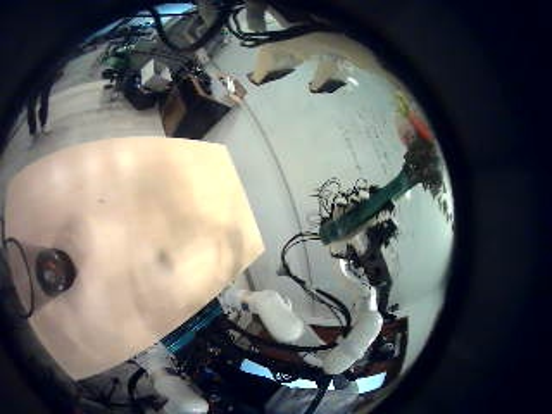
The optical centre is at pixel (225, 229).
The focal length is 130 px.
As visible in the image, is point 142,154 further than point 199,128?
No

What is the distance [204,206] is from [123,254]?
0.378 meters

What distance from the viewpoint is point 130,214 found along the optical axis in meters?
0.362

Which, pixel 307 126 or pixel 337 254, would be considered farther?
pixel 307 126

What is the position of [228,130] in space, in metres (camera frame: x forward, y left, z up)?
(1.180, -0.041, 1.074)

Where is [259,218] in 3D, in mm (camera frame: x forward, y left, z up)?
(1308, -360, 116)

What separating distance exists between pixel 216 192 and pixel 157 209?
1.032ft

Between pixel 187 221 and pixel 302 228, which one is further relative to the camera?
pixel 302 228

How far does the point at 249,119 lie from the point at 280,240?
4.075 feet

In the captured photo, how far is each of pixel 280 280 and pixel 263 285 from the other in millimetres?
281

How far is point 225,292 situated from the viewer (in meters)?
0.604

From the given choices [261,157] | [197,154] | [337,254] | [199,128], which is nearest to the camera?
[337,254]

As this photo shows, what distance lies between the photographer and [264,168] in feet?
3.603

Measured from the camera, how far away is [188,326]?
458mm

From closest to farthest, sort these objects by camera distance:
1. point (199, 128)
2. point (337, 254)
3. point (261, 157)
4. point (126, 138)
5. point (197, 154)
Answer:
point (337, 254), point (126, 138), point (197, 154), point (261, 157), point (199, 128)

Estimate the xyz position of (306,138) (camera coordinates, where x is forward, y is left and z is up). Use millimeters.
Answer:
(780, -647, 722)

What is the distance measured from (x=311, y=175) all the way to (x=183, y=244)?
105.2 centimetres

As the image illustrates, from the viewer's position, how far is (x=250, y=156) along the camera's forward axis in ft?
3.741

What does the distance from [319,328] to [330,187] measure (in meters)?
1.460

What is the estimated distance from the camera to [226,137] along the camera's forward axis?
122.5 cm

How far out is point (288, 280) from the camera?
1.288 m

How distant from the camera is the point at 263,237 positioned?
53.01 inches

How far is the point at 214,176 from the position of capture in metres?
0.654
